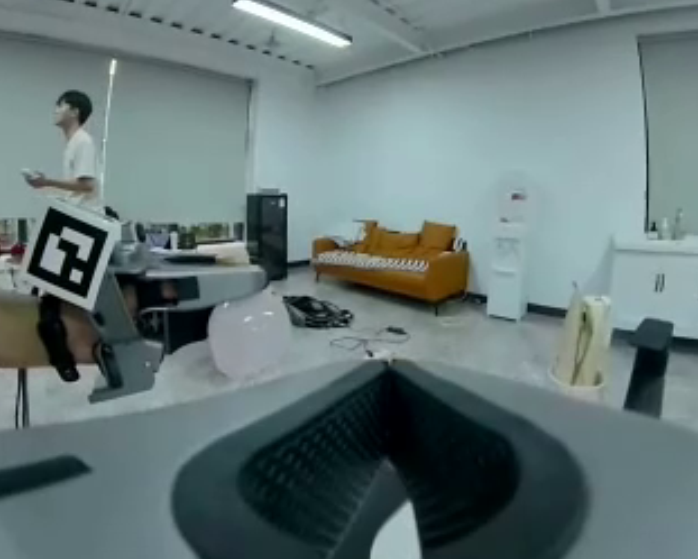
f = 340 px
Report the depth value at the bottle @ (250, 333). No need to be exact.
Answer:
0.3m
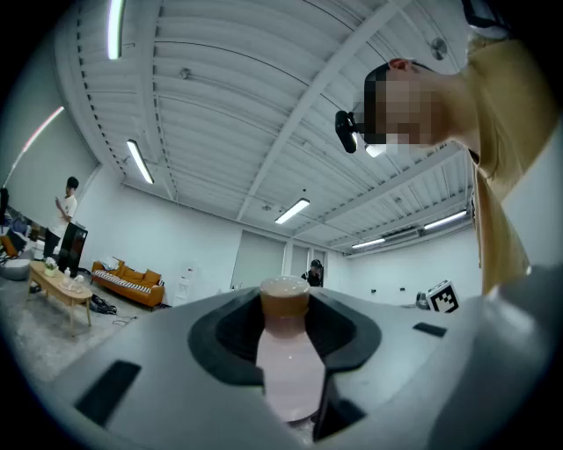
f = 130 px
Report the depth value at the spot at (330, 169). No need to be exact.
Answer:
1.9m
